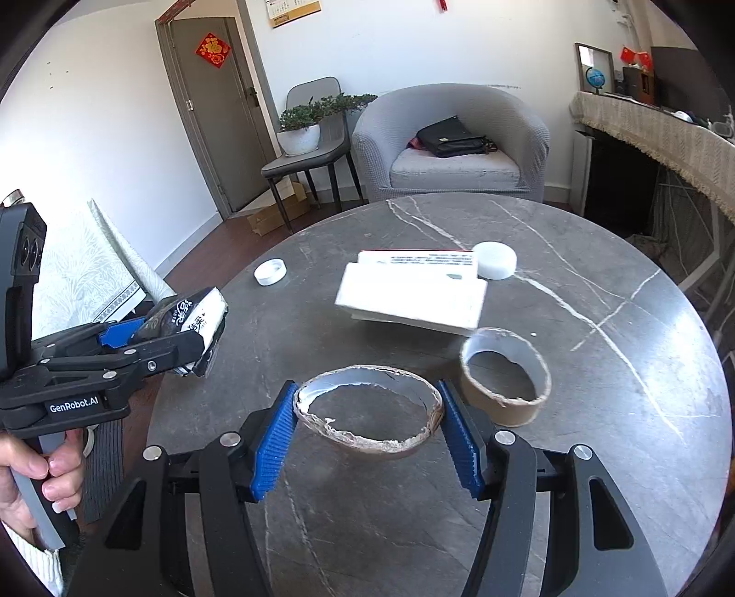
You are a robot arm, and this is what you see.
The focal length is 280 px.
depth to the white round lid at (494,260) = 202 mm
farther one between the spot at (522,213) and the white flat box at (414,294) = the spot at (522,213)
nearer to lens (the spot at (425,136) / the white cap at (270,271)) = the white cap at (270,271)
Euclidean the spot at (522,213)–the spot at (425,136) = 1045 mm
the spot at (513,321)/the spot at (141,292) closer to camera = the spot at (513,321)
Distance (the white round lid at (494,260), the white flat box at (414,294)) = 107 mm
the spot at (139,263) observed depth = 491 mm
more distant of the spot at (291,75) / the spot at (466,491) = the spot at (291,75)
